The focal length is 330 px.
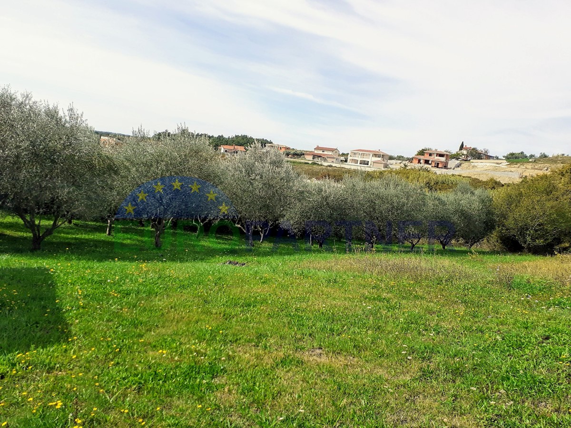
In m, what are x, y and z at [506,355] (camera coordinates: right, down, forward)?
(4.99, 3.19, 7.52)

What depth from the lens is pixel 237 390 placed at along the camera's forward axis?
19.3 ft

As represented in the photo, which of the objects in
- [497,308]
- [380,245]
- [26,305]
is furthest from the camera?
[380,245]

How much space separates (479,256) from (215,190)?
21.9 m

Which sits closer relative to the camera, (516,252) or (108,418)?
(108,418)

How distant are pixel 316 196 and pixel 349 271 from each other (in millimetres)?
12147

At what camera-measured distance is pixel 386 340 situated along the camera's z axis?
818cm

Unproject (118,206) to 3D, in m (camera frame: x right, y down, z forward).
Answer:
(-10.90, -0.51, 21.77)

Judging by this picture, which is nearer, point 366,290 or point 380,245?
point 366,290

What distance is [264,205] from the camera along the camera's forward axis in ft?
84.0

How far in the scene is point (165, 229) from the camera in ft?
101

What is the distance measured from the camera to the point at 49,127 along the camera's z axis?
56.2ft

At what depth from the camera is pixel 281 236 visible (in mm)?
36312

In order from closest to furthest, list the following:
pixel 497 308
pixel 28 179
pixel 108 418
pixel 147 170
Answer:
1. pixel 108 418
2. pixel 497 308
3. pixel 28 179
4. pixel 147 170

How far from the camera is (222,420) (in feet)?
16.7

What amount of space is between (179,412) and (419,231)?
29.0 meters

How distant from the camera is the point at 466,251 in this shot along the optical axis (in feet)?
112

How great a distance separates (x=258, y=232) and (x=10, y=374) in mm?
30543

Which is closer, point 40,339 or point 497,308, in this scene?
point 40,339

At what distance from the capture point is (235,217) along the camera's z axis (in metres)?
27.5

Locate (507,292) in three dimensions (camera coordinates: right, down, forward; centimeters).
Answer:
(855, 303, 1283)

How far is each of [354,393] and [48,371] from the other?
5465 millimetres

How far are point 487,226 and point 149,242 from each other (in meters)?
32.9
